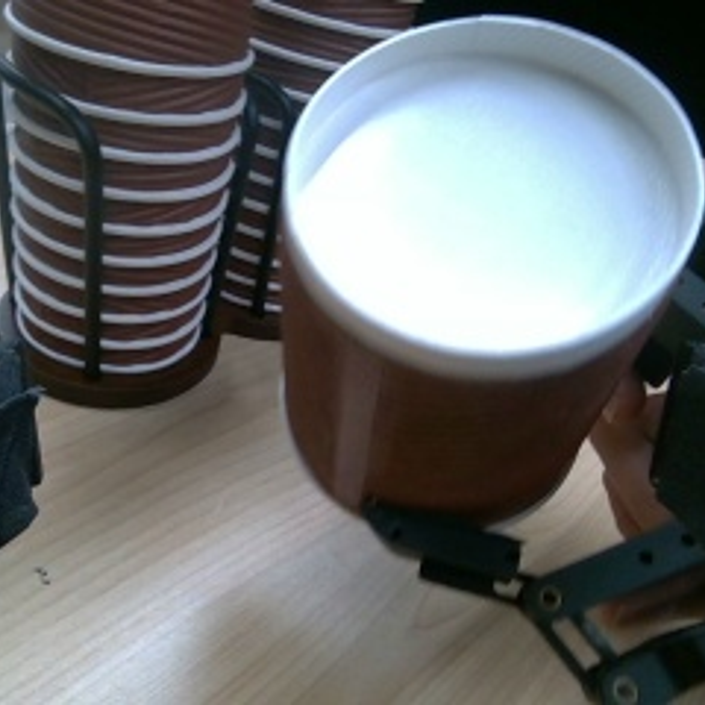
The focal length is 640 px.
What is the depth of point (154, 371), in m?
0.287
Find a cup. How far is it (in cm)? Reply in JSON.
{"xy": [492, 174], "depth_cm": 11.0}
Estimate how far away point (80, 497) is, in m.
0.241
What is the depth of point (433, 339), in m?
0.097
